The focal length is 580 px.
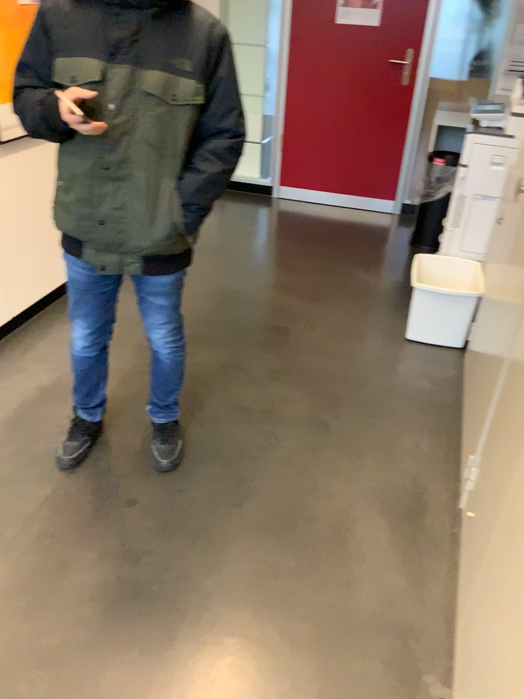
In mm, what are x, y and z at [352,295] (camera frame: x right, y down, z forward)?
(518, -267, 3291)

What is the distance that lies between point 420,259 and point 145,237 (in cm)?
189

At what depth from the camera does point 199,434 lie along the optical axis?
7.26 ft

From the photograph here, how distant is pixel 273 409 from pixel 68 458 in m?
0.81

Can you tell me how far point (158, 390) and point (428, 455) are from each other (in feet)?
3.36

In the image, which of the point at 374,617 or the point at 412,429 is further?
the point at 412,429

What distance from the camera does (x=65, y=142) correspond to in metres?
1.55

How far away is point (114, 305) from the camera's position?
281cm

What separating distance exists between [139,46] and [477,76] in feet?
11.2

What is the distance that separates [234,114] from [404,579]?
139 centimetres

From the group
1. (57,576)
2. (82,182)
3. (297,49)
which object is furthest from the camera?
(297,49)

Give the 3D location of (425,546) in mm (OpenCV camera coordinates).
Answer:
(511, 633, 1796)

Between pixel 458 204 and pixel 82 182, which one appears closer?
pixel 82 182

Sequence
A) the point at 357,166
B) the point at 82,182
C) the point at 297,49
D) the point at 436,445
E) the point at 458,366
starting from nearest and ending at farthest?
the point at 82,182 < the point at 436,445 < the point at 458,366 < the point at 297,49 < the point at 357,166

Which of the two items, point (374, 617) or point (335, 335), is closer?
point (374, 617)

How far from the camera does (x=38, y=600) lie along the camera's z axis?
1.58 metres

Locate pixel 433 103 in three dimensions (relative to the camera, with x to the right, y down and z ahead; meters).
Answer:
(1.23, -1.70, 4.13)

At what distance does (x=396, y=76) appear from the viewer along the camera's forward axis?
13.4 ft

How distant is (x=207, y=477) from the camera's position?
201 cm

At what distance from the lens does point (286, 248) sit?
3.86m

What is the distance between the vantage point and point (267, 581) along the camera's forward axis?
1.66 metres

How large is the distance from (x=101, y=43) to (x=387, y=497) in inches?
62.9

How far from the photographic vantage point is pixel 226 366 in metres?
2.62
